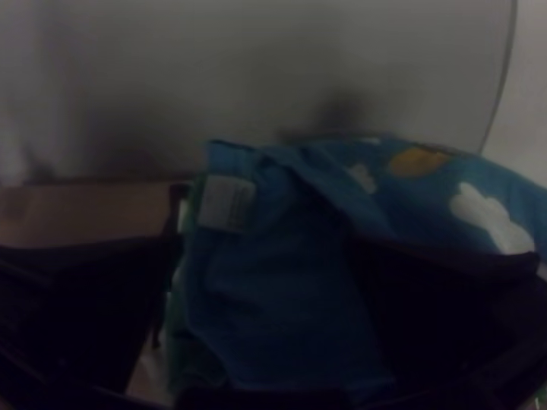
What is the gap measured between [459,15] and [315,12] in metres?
0.28

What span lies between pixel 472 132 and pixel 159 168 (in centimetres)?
77.3

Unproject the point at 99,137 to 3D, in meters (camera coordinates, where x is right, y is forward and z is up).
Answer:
(-0.438, 0.533, 0.158)

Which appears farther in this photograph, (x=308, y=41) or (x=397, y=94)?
(x=397, y=94)

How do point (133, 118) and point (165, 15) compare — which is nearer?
point (165, 15)

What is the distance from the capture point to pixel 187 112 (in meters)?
0.48

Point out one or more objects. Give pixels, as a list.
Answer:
- bunched blue t-shirt (282, 303)

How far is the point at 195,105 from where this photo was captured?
470 millimetres

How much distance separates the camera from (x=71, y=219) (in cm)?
41.3

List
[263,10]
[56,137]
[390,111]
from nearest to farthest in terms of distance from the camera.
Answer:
[263,10] < [390,111] < [56,137]

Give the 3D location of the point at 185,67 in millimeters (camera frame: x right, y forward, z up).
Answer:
(-161, 409, 248)

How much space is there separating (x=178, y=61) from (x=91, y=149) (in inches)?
14.77

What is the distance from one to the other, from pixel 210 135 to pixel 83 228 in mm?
325

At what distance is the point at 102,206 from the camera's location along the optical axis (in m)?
0.43

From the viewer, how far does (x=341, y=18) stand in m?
0.33

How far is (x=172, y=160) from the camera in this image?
0.58 metres

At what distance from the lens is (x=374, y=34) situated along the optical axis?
0.34m

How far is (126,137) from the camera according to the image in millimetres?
532
